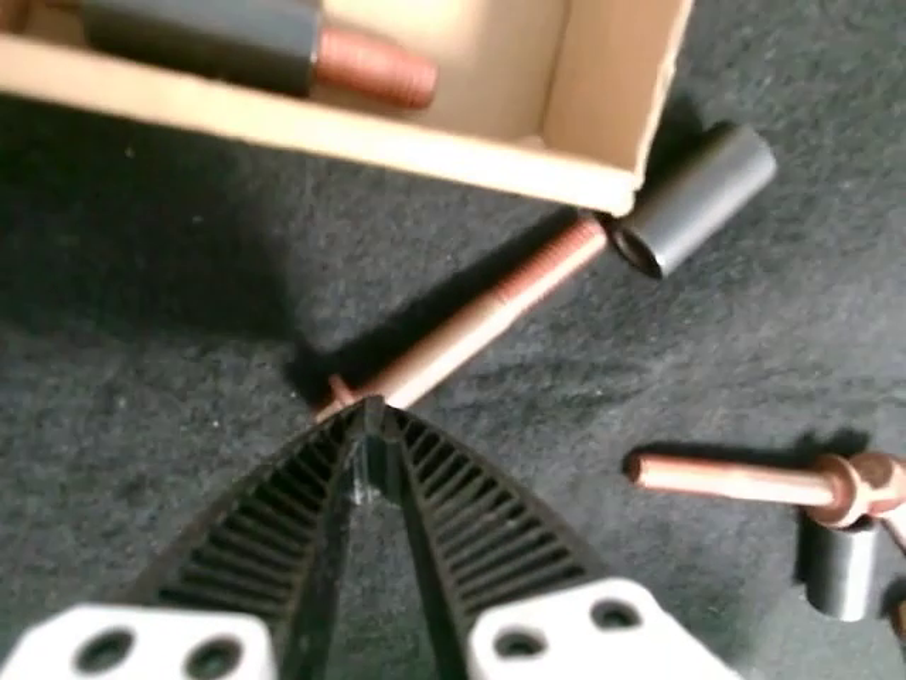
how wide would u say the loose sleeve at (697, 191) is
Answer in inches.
0.6 in

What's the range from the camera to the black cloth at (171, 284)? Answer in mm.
121 mm

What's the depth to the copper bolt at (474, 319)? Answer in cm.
12.9 cm

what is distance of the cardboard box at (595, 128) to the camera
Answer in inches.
4.6 in

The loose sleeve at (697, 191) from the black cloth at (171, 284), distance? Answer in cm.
10.4 cm

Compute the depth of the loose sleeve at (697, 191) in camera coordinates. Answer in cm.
13.0 cm

